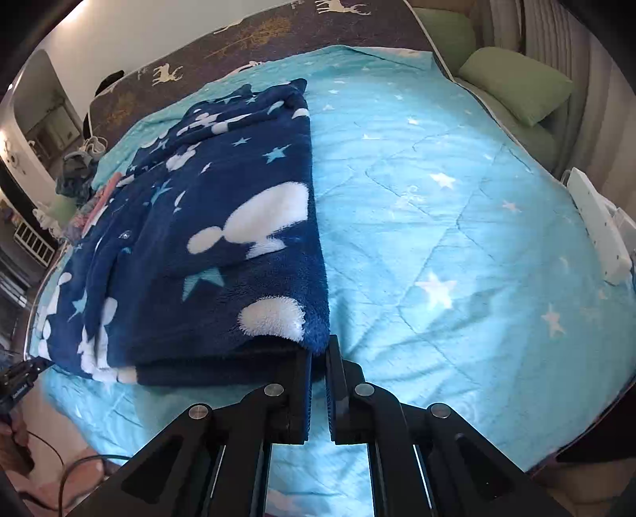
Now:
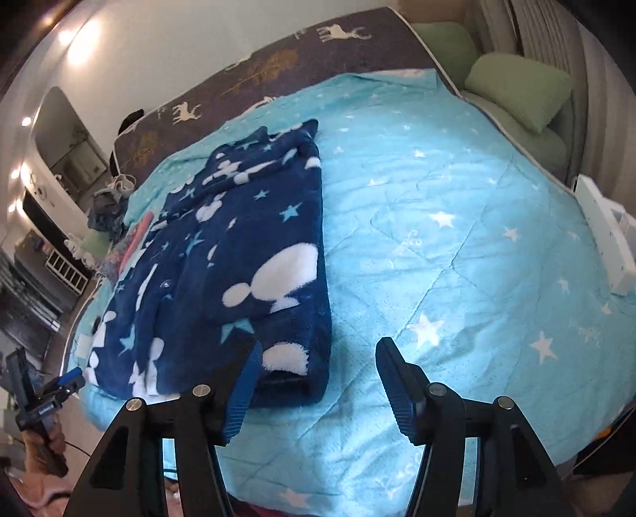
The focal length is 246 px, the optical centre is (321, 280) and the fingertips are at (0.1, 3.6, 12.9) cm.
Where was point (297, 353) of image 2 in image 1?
[289, 310]
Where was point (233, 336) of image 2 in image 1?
[199, 290]
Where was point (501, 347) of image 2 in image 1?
[516, 316]
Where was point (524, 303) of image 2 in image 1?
[531, 275]
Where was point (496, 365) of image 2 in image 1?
[512, 335]
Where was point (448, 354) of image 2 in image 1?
[464, 319]
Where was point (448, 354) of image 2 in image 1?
[463, 319]
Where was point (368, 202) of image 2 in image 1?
[362, 154]
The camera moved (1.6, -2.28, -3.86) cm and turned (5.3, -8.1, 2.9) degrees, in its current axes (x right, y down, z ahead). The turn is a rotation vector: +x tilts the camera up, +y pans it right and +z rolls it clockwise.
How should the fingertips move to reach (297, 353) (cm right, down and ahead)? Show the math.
Match in image 1: (289, 310)
Lens distortion: small
Without the rotation = (289, 310) rotated by (-5.3, 8.1, -2.9) degrees = (326, 334)
Parallax in x = 326 - 297 = 29 px
Pixels from centre = 326 - 321 = 5 px
Depth = (focal length · move right - pixels from centre · move ahead) / parallax = (246 · 1.6 - 5 · (-3.86)) / 29 = (393.6 - (-19.3)) / 29 = 412.9 / 29 = 14.2 cm
Right of the camera ≈ -1.4 cm
Down from the camera ≈ 4.4 cm
Offset = (right, down, depth) - fingertips = (-1.4, 4.4, 14.2) - (0.1, 3.6, 12.9) = (-1.5, 0.8, 1.3) cm
Between the fingers? maybe
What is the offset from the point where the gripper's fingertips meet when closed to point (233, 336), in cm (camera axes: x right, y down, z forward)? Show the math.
Match in image 1: (199, 290)
Lens distortion: too large to triangulate
Estimated depth ≈ 19.0 cm
Right of the camera ≈ -7.2 cm
Down from the camera ≈ 4.6 cm
Offset = (right, down, depth) - fingertips = (-7.2, 4.6, 19.0) - (0.1, 3.6, 12.9) = (-7.3, 1.0, 6.1) cm
Between the fingers? no
